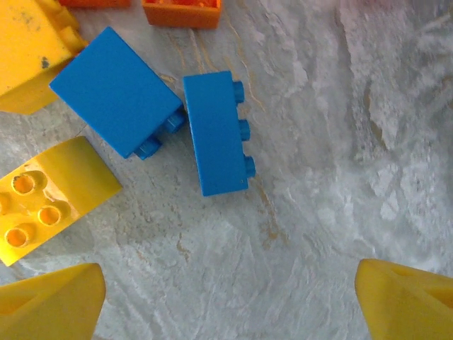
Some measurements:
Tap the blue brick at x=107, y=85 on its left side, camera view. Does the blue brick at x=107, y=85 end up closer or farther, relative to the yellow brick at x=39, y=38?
farther
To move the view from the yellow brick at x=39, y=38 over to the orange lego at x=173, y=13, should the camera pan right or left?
right
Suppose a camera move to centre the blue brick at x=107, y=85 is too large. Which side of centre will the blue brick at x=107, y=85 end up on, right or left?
right
